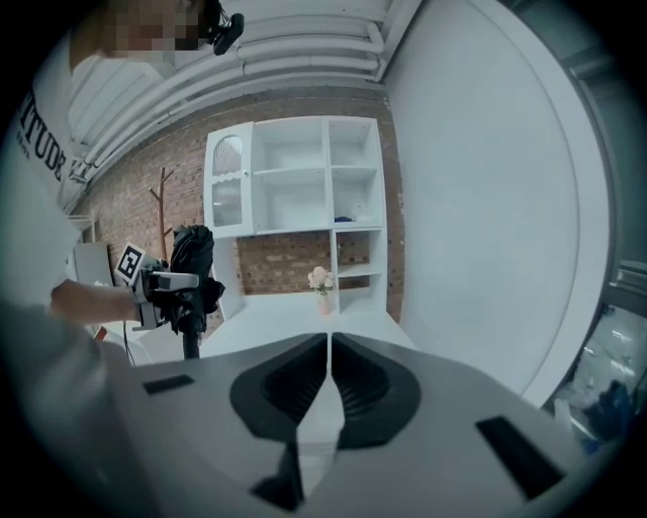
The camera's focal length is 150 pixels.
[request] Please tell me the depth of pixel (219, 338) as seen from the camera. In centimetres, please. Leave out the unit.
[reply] 65
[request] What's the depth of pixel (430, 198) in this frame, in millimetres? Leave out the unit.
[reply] 811
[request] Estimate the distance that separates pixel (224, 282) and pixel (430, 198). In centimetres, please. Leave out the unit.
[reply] 138
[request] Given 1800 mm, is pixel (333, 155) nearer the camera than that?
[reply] yes
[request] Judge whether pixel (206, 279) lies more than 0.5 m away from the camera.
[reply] no
